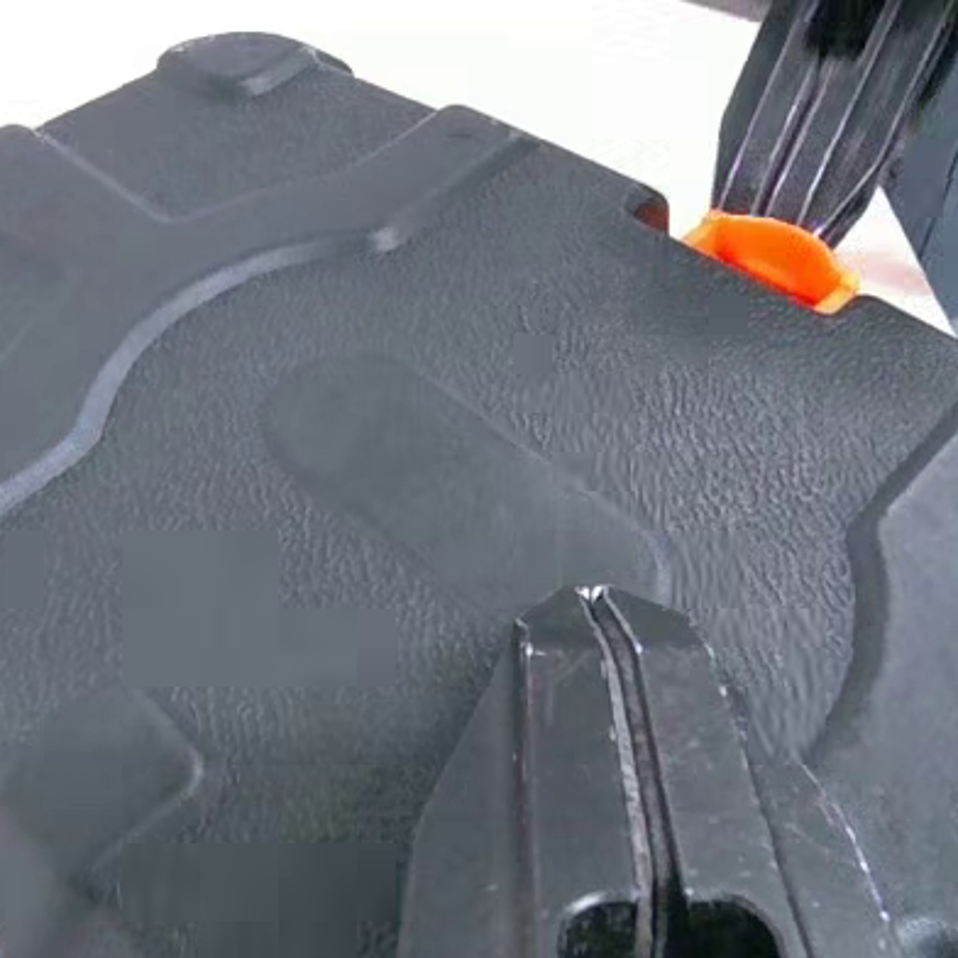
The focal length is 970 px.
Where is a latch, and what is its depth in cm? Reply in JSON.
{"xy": [773, 250], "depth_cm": 17.1}
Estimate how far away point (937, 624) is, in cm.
11.5
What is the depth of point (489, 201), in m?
0.18
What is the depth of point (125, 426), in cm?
14.5
